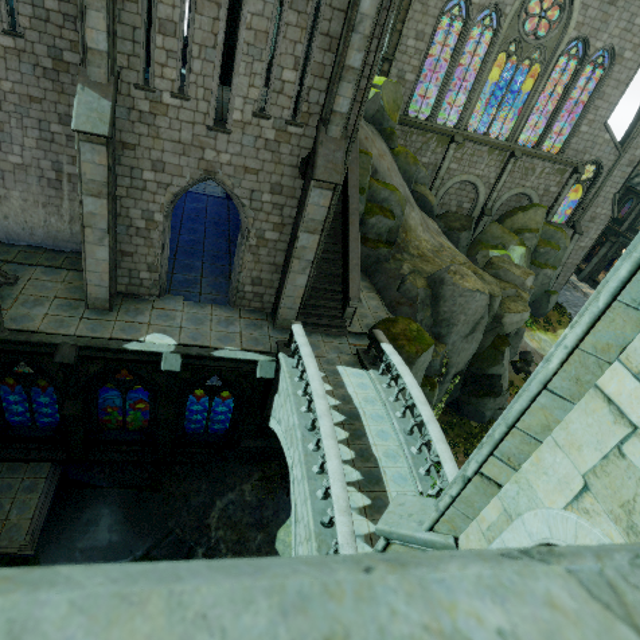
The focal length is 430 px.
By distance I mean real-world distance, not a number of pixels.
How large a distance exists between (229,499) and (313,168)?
12.7 meters

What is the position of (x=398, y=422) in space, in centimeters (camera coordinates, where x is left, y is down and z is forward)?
(-238, 314, 1321)

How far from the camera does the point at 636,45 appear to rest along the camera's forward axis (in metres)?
28.9

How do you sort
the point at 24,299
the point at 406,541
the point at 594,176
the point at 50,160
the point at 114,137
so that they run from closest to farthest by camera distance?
the point at 406,541, the point at 114,137, the point at 24,299, the point at 50,160, the point at 594,176

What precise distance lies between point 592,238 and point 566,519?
4121cm

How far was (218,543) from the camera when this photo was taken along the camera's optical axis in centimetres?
1573

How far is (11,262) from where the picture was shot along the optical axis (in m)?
15.5

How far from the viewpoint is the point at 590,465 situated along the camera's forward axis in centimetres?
343

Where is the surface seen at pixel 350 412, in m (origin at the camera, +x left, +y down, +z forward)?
(-0.92, 2.89, 13.48)

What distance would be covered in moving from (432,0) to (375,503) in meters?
27.6

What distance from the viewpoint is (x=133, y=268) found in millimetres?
15163

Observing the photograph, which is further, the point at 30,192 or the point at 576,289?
the point at 576,289

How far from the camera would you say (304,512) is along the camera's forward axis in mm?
10921

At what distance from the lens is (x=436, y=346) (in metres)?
19.9

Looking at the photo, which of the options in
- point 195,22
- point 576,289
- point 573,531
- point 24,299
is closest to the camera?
point 573,531

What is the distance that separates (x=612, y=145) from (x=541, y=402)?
37841 mm

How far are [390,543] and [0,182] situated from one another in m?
17.7

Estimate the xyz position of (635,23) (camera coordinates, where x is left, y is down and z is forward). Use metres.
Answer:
(-19.86, -18.72, 28.05)

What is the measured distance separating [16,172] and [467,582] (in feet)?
63.6

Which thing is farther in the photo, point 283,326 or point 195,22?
point 283,326

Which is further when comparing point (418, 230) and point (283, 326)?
point (418, 230)

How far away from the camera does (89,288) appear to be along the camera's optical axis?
1418 centimetres

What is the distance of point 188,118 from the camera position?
12.6m
